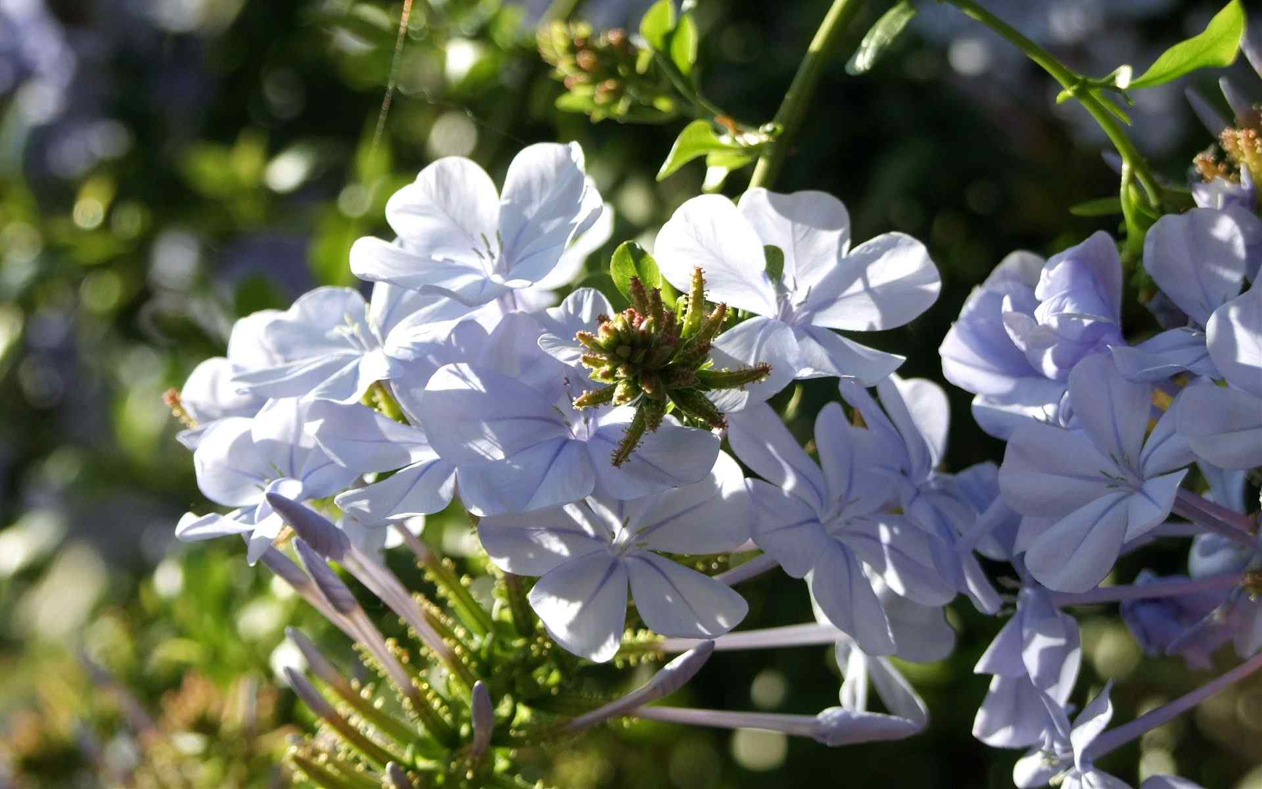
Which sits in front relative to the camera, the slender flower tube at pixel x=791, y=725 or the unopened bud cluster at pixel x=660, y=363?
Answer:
unopened bud cluster
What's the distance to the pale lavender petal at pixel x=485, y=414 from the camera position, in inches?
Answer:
7.9
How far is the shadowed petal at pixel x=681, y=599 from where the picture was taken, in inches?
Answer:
8.4
